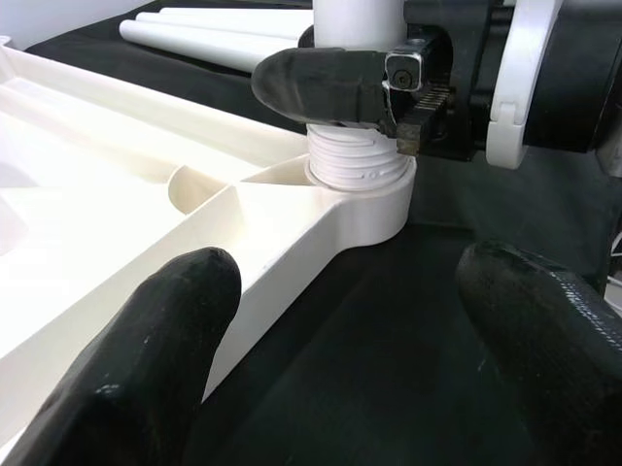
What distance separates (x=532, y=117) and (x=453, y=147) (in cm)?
2.7

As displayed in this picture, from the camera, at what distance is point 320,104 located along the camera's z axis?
0.474 feet

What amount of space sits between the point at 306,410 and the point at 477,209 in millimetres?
140

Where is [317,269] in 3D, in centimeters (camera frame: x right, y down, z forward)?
(0.1, 1.6, 18.4)

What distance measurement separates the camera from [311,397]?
14.3 cm

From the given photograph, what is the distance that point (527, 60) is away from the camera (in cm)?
11.1

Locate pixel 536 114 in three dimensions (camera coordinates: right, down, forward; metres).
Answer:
(0.067, -0.037, 0.118)

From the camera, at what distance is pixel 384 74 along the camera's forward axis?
124mm

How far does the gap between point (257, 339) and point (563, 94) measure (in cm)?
13.7

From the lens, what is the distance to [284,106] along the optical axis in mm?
157

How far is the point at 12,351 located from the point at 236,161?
0.145 m

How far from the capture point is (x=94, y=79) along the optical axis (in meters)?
0.272

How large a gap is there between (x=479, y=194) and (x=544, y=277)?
15.9 cm

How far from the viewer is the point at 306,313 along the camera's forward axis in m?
0.171

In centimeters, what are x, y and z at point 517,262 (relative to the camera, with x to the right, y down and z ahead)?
(4.1, 0.5, 8.0)

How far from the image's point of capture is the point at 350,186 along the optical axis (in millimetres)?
179

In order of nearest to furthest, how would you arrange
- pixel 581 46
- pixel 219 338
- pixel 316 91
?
1. pixel 219 338
2. pixel 581 46
3. pixel 316 91

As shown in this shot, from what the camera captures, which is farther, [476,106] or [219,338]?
[476,106]

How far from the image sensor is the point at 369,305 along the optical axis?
0.171 meters

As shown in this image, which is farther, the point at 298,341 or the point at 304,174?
the point at 304,174

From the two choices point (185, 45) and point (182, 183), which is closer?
point (182, 183)

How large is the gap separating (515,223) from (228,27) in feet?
1.102

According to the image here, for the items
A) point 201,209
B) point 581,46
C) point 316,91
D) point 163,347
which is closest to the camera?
point 163,347
